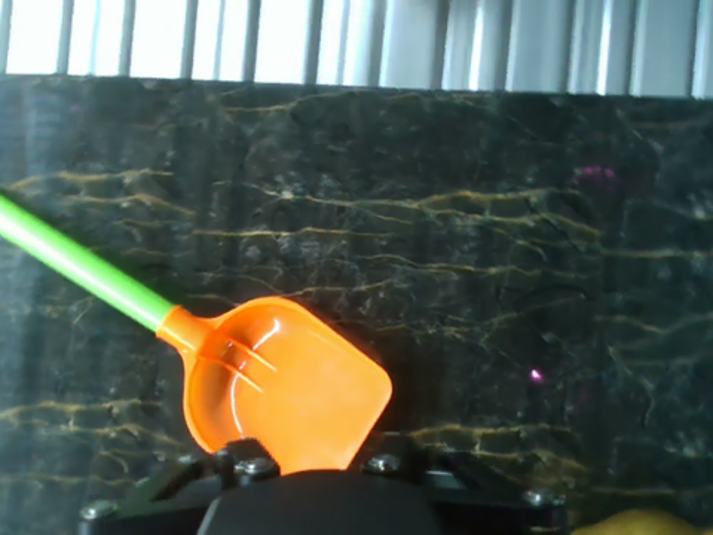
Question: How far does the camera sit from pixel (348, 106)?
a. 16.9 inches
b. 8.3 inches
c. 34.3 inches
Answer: a.

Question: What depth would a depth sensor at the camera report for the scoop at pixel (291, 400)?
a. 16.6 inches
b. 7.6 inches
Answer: a.

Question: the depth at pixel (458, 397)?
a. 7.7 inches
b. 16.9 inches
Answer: b.

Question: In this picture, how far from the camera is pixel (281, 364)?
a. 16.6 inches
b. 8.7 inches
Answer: a.

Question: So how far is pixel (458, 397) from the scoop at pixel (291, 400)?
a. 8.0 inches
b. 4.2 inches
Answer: b.

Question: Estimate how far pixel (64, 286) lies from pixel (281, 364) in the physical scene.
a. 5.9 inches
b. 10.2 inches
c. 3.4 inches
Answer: a.

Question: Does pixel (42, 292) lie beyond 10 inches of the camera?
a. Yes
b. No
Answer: a.

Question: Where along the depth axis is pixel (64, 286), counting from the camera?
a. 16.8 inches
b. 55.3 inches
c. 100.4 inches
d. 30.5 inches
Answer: a.

